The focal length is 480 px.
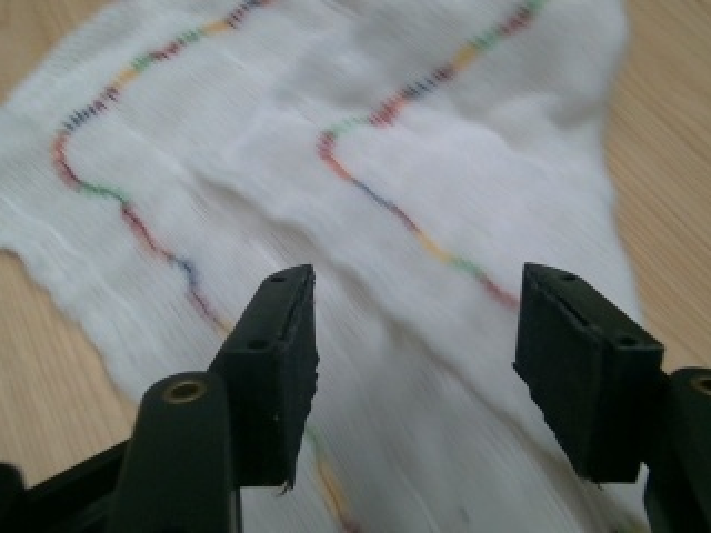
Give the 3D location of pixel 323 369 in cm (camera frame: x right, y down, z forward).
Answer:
(-0.8, 2.5, 11.8)

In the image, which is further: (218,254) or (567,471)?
(218,254)

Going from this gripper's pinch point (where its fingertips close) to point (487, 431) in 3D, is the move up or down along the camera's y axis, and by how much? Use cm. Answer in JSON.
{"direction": "down", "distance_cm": 3.4}

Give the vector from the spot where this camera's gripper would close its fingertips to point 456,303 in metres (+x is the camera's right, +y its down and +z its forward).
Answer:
(0.014, 0.004, 0.020)

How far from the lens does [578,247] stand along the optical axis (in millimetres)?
156

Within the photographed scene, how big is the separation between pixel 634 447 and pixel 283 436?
51mm

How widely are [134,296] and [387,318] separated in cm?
7.3

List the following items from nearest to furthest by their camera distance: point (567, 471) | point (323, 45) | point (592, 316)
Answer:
point (592, 316) < point (567, 471) < point (323, 45)

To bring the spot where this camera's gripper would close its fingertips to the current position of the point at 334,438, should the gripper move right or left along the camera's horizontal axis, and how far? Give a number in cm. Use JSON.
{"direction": "left", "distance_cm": 1.9}

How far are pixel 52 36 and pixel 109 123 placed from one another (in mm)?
49

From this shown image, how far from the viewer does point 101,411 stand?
127mm

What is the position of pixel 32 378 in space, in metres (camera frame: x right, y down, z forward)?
(-0.084, 0.029, 0.129)

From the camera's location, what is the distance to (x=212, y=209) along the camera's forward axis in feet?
0.512

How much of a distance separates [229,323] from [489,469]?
8.1 centimetres

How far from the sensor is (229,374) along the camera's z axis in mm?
69

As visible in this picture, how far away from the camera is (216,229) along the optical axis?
0.502 ft

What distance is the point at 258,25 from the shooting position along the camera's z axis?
0.197 metres

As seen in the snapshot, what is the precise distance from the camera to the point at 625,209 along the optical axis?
172mm

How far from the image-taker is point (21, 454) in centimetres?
12.1

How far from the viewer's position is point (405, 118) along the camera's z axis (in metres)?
0.179

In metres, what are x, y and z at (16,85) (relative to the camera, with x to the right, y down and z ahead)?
(-0.117, -0.063, 0.171)

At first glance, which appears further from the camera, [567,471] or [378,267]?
[378,267]

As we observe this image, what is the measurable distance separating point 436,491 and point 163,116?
5.86 inches

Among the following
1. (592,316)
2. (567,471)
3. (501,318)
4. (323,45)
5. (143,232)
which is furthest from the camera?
(323,45)

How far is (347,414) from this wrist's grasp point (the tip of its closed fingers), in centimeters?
3.2

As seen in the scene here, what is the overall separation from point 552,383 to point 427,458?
0.055 meters
